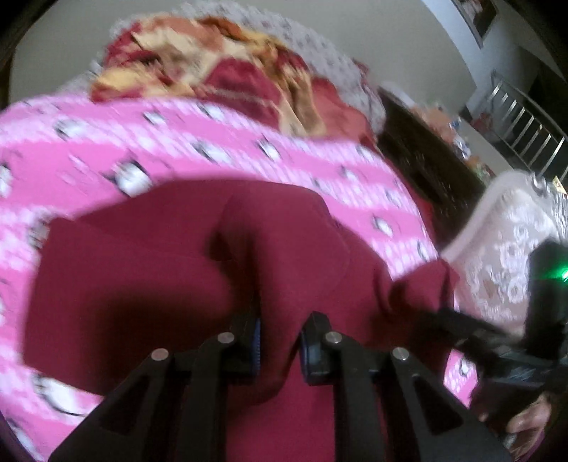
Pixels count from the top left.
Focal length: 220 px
Q1. If I'm looking through this camera, how far away is the pink penguin sheet at (212, 142)? Report lengths in millimeters.
A1. Roughly 268 mm

Q2. If I'm looking through this camera, how far away is the maroon shirt at (170, 270)? Report lengths in millimeters.
A2. Roughly 130 mm

Q3. If I'm looking through this camera, how far away is the point at (175, 320)? Report lengths in millimeters.
A3. Roughly 114 mm

Q4. If I'm looking through this camera, how far away is the point at (237, 277)? Report lengths in millimeters.
A4. Roughly 143 mm

Q5. If I'm looking through this camera, how far away is the point at (394, 152)? Report lengths in millimeters.
A5. Roughly 1039 mm

